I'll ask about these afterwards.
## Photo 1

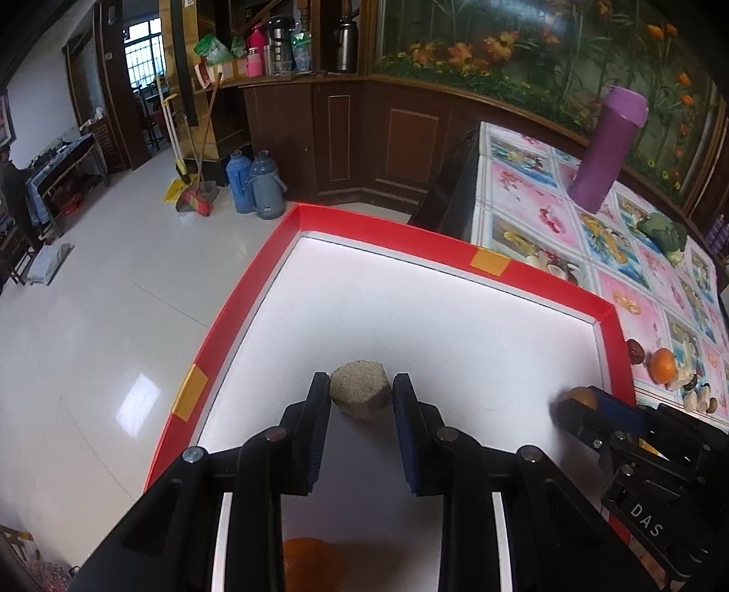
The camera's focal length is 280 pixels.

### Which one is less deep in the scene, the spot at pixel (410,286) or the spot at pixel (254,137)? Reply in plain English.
Should be the spot at pixel (410,286).

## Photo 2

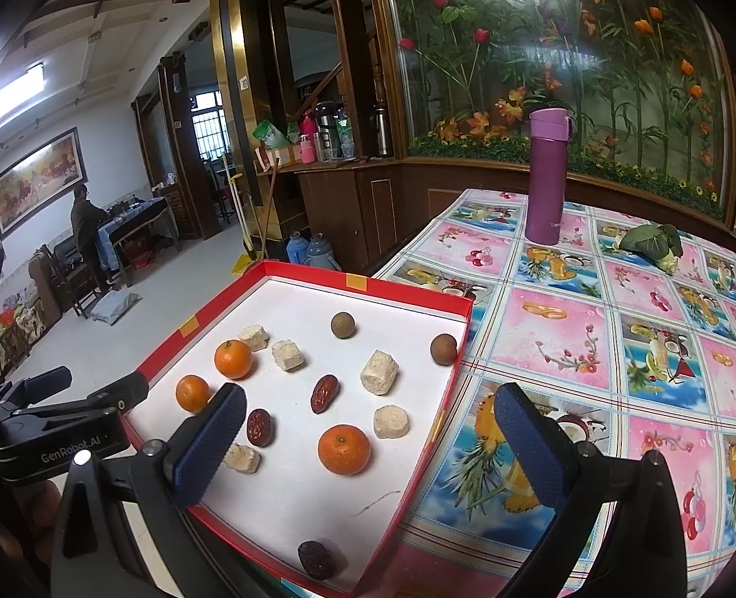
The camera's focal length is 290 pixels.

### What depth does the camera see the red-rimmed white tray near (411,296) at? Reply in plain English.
29.6 centimetres, roughly.

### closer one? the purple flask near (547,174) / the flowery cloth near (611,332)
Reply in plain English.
That would be the flowery cloth.

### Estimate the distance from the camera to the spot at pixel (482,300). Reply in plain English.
The depth is 32.0 centimetres.

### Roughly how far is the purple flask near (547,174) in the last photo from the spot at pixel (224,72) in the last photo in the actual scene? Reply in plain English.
I get 234.1 centimetres.

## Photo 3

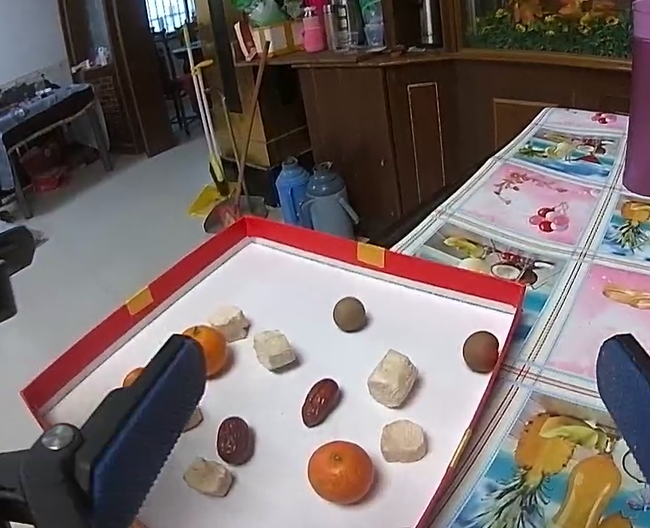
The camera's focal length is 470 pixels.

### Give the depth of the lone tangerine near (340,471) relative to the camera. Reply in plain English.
21.1 centimetres or so.

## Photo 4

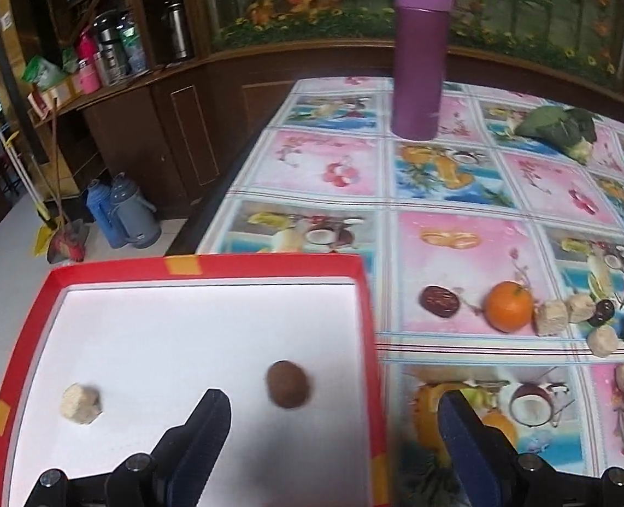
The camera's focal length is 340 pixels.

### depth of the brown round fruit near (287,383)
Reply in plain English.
Approximately 16.5 centimetres.

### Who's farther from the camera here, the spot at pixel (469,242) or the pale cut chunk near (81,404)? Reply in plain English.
It's the spot at pixel (469,242).

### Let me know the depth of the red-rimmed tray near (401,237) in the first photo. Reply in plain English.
Somewhere near 17.9 centimetres.

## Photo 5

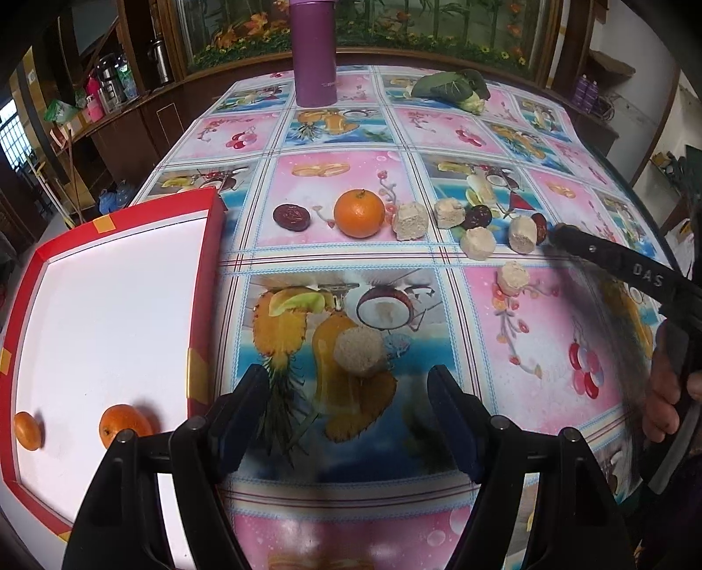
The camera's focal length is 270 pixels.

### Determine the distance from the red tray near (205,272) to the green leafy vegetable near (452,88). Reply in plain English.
Straight line: 45.5 centimetres.

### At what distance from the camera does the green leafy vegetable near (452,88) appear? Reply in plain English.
Close to 32.4 centimetres.

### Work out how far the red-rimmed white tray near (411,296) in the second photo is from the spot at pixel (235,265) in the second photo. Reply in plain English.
Roughly 231.4 centimetres in a straight line.

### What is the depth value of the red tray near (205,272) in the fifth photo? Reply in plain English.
Roughly 14.7 centimetres.

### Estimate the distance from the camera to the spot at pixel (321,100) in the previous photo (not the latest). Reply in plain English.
The camera is 50.4 centimetres from the spot at pixel (321,100) in the previous photo (not the latest).

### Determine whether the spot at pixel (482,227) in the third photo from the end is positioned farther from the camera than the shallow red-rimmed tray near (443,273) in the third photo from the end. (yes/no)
yes

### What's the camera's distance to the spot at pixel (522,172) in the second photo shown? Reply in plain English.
I'd say 108.4 centimetres.

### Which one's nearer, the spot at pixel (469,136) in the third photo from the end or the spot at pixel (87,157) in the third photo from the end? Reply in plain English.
The spot at pixel (469,136) in the third photo from the end, by the look of it.

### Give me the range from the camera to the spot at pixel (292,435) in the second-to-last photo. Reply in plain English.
Somewhere near 16.3 centimetres.

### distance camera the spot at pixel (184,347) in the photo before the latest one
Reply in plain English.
Estimated at 20.4 centimetres.

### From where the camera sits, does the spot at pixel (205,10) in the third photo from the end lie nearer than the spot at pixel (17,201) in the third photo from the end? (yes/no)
yes

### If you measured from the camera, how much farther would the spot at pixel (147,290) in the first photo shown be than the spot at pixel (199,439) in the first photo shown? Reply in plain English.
Roughly 103.9 centimetres farther from the camera.

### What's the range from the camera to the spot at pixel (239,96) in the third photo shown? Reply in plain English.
That's 213.8 centimetres.

